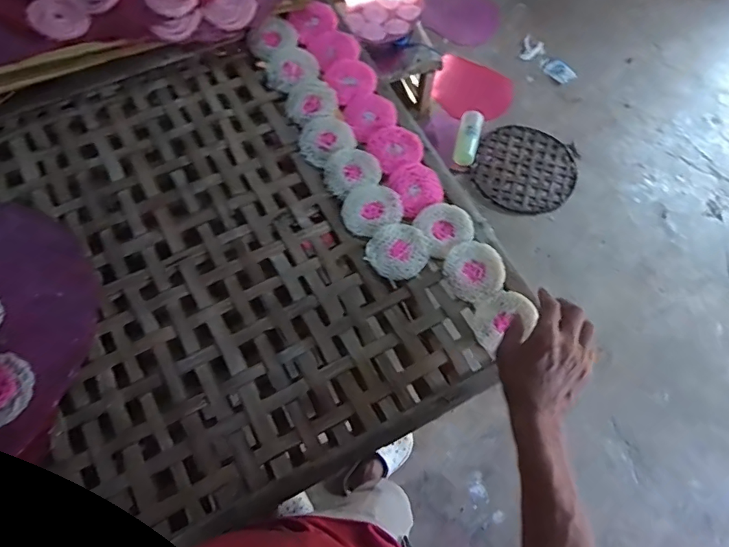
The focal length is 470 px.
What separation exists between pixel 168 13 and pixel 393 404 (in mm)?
620

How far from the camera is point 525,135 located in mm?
1776

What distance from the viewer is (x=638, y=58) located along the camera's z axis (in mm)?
1954

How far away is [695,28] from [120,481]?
2641 millimetres

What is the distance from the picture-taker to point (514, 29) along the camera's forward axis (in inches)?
79.09

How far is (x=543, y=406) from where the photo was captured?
451 millimetres

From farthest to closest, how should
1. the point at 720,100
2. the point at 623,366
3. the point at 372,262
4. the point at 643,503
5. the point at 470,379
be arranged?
the point at 720,100
the point at 623,366
the point at 643,503
the point at 372,262
the point at 470,379

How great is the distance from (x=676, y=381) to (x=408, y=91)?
1.36 meters

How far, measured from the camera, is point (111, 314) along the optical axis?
587 millimetres

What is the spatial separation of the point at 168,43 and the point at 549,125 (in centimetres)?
154.4

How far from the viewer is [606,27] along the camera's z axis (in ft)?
6.62

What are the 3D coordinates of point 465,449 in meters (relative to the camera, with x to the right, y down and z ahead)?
(0.303, 0.524, 1.374)

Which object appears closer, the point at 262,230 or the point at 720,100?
the point at 262,230

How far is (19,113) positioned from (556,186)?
156.7cm

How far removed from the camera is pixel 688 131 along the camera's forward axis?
1.78 meters

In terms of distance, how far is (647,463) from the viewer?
4.470 ft

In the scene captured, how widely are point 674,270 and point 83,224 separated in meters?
1.71

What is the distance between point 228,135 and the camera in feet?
2.22

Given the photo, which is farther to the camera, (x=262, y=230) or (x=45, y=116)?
(x=45, y=116)

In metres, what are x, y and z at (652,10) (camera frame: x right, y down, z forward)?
(1.308, -1.193, 2.055)

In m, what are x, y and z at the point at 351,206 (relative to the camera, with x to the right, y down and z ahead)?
(-0.016, -0.090, 0.625)

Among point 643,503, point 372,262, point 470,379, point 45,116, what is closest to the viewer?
point 470,379

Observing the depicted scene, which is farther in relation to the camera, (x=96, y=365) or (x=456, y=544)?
(x=456, y=544)
